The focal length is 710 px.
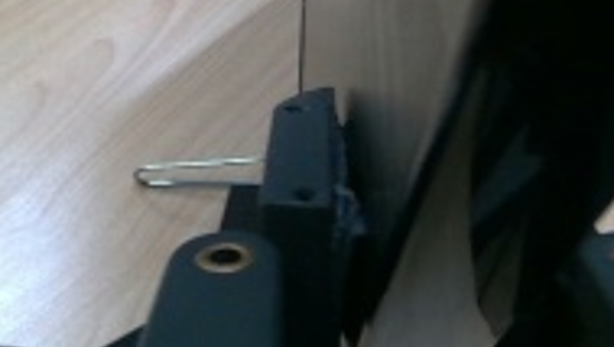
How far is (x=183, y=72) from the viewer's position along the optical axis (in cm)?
35.1

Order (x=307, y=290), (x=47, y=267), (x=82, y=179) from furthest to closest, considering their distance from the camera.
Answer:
(x=82, y=179) > (x=47, y=267) > (x=307, y=290)

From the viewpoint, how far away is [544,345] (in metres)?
0.08

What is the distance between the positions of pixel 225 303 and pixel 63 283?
0.747 feet

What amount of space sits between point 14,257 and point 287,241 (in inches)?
8.81

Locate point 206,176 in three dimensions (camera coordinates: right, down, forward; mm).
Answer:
(-46, 1, 326)

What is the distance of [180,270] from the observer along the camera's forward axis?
7.5cm

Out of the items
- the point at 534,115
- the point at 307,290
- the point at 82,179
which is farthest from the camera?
the point at 82,179

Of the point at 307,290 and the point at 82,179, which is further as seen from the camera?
the point at 82,179

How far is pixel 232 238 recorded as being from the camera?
81 millimetres

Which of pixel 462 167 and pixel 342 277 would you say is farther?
pixel 342 277

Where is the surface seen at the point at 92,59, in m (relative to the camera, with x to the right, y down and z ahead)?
(-0.102, -0.054, 0.334)

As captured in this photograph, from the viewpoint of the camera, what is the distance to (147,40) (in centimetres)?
35.2

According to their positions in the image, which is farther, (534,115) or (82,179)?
(82,179)

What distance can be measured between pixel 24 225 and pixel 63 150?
39 millimetres

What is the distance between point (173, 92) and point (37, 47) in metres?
0.07

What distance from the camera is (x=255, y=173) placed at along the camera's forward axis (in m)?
0.34

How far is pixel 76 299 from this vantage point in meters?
0.28

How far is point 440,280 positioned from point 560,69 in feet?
0.09

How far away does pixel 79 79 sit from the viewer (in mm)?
327

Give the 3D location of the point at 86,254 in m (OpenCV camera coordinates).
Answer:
(-0.089, 0.033, 0.288)

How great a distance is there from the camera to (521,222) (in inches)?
2.48
